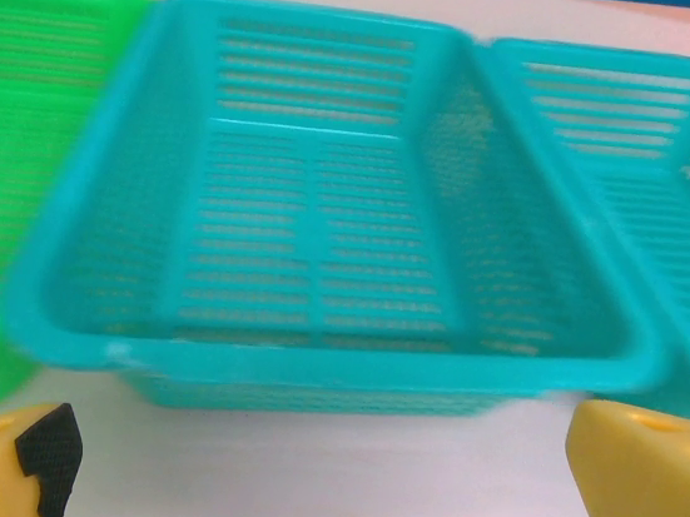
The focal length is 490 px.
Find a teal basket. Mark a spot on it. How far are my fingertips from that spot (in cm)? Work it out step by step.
Where the fingertips would meet: at (322, 426), depth: about 9.4 cm
Teal basket: at (303, 213), depth: about 37.7 cm
Forward = object depth - fingertip depth = 37.7 - 9.4 = 28.3 cm
Right of the fingertips: about -0.9 cm
Down from the fingertips: about -5.8 cm
Distance = sqrt(forward^2 + right^2 + down^2) = sqrt(28.3^2 + (-0.9)^2 + (-5.8)^2) = 28.9 cm
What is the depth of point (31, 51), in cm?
43.1
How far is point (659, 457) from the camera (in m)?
0.07
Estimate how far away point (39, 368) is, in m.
0.27
